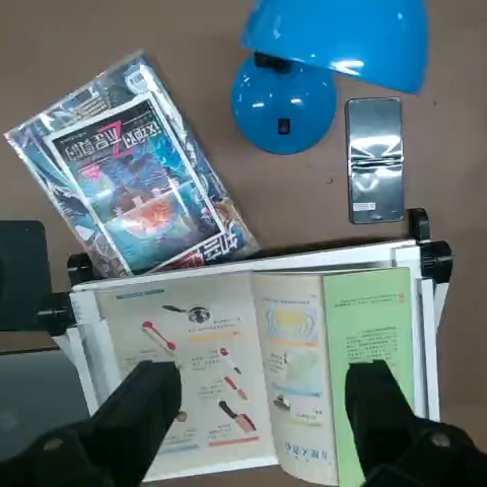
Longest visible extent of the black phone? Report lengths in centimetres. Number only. 16.9
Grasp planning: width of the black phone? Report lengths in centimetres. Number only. 7.7
